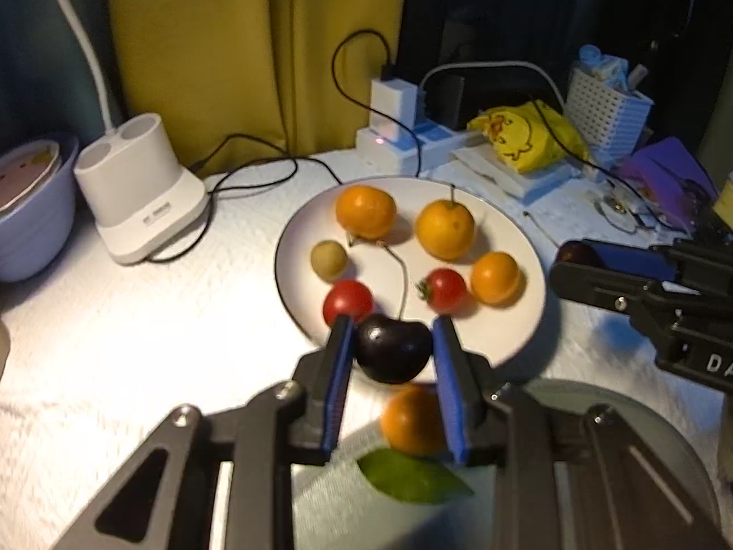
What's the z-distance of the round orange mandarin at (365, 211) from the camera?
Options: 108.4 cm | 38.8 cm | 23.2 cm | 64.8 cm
23.2 cm
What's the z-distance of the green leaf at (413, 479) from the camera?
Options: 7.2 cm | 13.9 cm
13.9 cm
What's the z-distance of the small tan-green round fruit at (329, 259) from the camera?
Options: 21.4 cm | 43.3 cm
21.4 cm
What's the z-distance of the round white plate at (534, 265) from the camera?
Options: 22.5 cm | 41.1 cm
22.5 cm
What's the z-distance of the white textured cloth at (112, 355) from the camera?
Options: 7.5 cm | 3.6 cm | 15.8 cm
15.8 cm
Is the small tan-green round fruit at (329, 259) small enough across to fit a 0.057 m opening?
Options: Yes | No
Yes
